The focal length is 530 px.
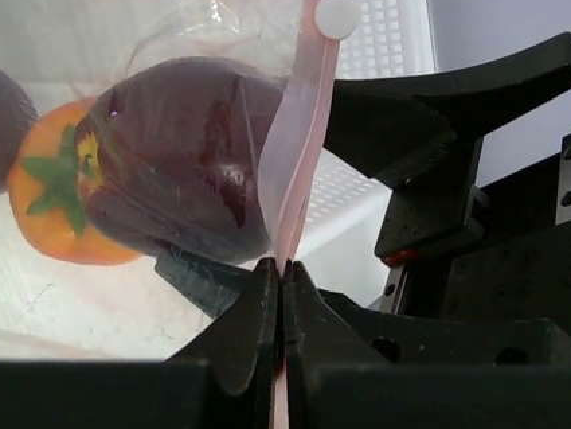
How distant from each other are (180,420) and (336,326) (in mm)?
62

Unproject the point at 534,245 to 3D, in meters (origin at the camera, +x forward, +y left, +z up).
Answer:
(0.151, -0.072, -0.009)

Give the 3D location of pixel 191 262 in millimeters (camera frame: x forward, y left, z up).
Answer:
(167, 30, -15)

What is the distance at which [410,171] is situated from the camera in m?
0.229

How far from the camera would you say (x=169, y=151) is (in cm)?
16.3

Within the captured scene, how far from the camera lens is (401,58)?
1.633 ft

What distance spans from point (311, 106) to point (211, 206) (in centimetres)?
4.2

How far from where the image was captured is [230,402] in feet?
0.142

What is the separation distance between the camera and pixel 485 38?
2.354 feet

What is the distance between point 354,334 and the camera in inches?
3.53

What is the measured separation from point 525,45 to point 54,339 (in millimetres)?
662

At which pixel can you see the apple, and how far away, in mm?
(182, 163), 162 mm

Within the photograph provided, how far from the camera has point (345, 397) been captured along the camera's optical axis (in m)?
0.033

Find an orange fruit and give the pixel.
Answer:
[47,203]

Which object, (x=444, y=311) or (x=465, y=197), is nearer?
(x=444, y=311)

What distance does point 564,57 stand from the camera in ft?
0.550

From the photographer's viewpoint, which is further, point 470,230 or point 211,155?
point 470,230

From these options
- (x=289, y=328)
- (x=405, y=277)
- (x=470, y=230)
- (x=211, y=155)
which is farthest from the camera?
(x=405, y=277)

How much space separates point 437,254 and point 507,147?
62.9 centimetres
